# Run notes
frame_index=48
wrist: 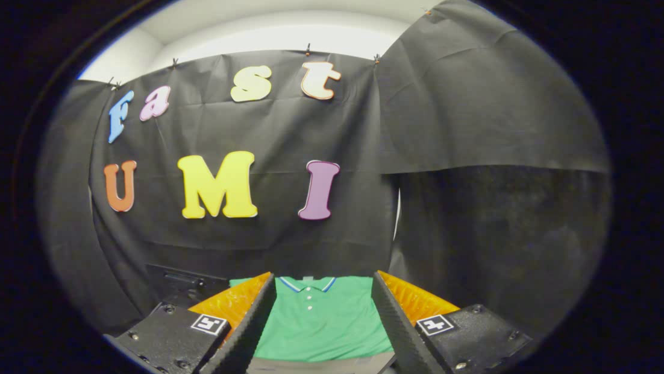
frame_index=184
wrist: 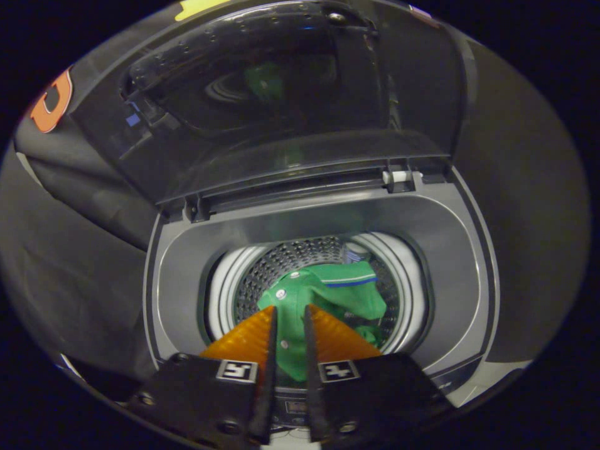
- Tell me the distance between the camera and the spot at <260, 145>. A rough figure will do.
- About 17 cm.
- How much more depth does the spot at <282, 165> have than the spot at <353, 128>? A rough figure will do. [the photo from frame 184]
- About 3 cm.
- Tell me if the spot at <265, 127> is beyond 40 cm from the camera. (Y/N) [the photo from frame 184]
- N.
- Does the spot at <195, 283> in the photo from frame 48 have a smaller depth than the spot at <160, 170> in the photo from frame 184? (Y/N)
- N.
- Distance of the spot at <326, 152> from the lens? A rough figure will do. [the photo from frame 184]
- About 18 cm.
